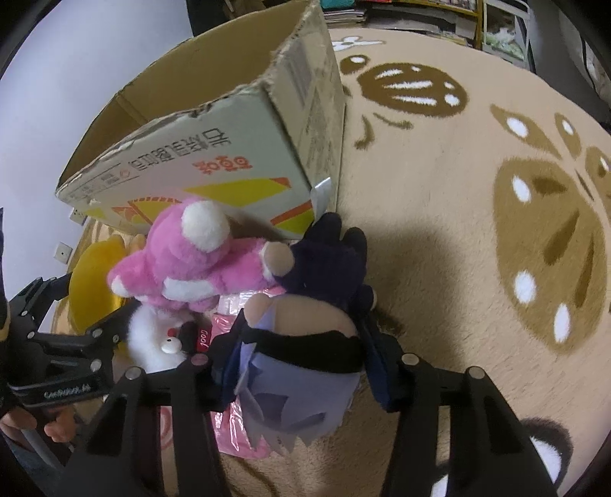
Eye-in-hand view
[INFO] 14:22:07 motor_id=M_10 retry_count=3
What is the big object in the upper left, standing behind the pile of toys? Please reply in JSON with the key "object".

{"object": "open cardboard box"}

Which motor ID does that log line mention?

The motor ID in the log line is M_10.

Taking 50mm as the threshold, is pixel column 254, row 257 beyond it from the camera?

Yes.

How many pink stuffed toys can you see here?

There is one pink stuffed toy.

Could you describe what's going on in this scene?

A black gripper is reaching toward a pile of soft toys, including a pink one and a dark-hooded one in pale clothes. An open cardboard box with printed lettering sits beside them. Everything rests on a tan rug with brown and white paw-like patterns.

